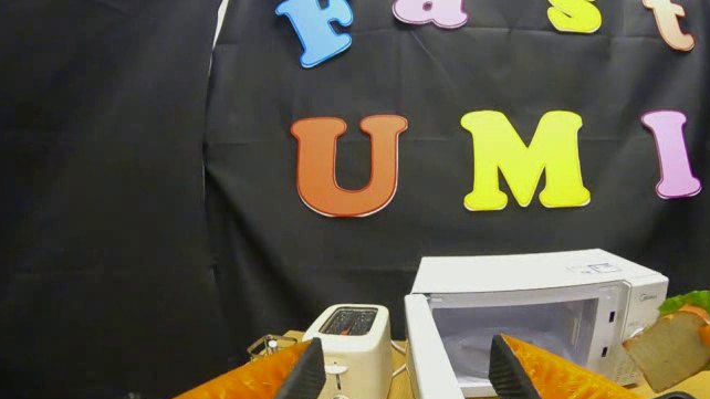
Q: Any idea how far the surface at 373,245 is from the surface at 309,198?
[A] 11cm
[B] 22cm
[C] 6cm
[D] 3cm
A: [B]
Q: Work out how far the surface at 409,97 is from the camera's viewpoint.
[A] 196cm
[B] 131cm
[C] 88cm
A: [C]
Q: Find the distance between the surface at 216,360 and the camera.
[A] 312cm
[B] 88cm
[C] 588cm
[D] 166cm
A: [B]
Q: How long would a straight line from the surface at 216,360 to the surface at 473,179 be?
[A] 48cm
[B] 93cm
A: [B]
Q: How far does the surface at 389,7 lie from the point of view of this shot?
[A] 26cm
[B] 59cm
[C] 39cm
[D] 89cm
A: [D]
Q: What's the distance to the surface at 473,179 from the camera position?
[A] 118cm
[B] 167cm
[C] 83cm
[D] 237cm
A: [C]
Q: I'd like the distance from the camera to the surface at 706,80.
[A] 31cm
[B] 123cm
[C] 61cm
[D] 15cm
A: [C]
